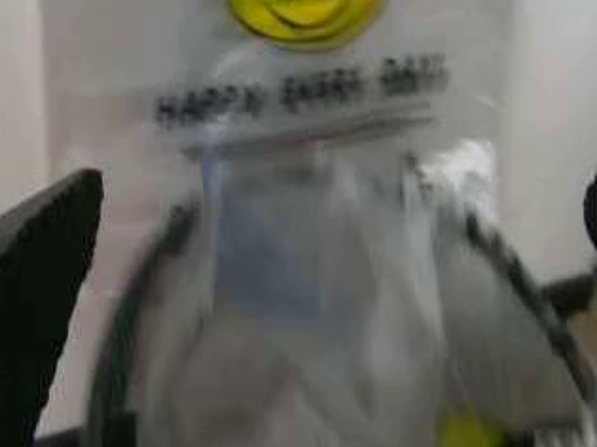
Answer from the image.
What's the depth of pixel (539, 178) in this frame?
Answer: 69.1 cm
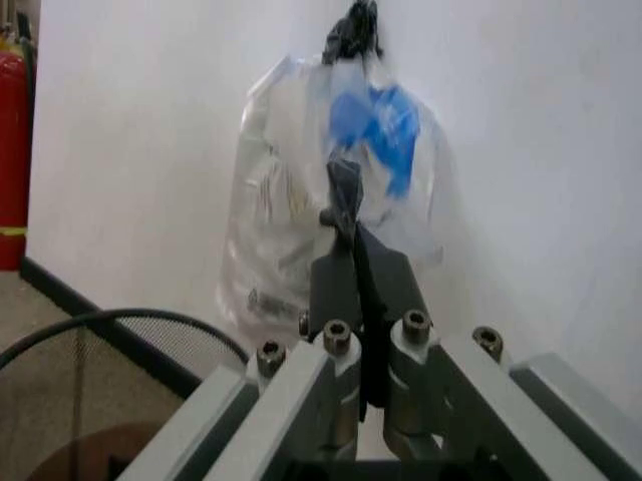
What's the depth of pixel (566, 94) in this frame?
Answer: 43.1 cm
